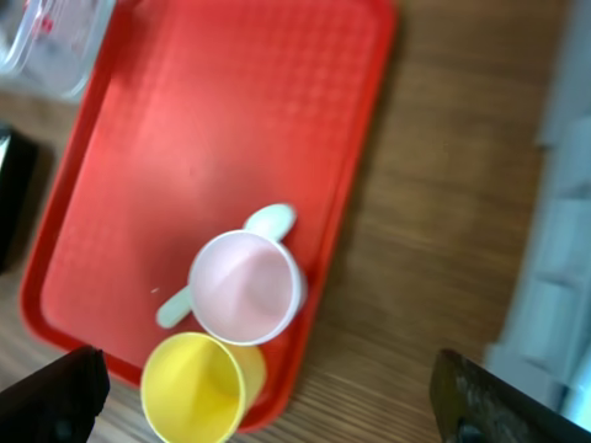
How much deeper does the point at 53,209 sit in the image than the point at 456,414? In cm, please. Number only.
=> 31.8
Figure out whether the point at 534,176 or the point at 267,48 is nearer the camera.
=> point at 534,176
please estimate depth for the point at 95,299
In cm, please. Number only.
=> 38.4
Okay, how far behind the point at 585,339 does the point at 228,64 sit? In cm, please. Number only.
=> 19.6
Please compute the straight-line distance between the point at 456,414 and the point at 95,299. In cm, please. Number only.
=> 38.1
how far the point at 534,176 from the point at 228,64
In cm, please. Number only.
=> 28.6
